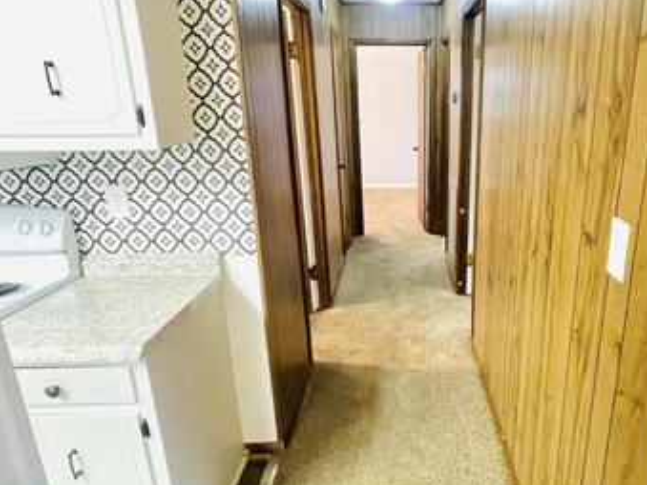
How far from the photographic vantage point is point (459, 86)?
3.56m

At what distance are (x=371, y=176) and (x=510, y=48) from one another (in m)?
5.95

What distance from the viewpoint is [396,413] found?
2.35 meters

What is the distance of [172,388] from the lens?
161cm

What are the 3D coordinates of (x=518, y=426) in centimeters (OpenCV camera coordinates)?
(76, 72, 172)

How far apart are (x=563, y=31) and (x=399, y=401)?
1886 millimetres

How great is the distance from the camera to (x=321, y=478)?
78.9 inches

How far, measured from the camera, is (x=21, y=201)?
79.9 inches

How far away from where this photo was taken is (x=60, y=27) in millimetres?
1579

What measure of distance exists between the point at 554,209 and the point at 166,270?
1.43 m

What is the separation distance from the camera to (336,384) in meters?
2.68

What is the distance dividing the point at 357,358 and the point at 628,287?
2218mm

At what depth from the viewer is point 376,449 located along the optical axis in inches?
83.4

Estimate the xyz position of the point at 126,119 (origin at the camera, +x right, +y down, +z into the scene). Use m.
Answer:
(-0.55, -0.36, 1.61)

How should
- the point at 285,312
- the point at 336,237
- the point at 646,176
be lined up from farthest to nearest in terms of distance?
the point at 336,237 → the point at 285,312 → the point at 646,176

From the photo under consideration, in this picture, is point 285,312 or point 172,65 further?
point 285,312

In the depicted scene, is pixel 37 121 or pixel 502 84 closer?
pixel 37 121

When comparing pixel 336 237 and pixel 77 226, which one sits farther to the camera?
pixel 336 237

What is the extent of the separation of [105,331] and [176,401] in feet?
1.01

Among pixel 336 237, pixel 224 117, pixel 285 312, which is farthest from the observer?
pixel 336 237

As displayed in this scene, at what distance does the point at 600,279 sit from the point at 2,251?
1985 mm

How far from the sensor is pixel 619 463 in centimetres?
87

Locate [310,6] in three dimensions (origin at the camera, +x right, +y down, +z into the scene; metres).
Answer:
(-0.04, -1.46, 3.15)
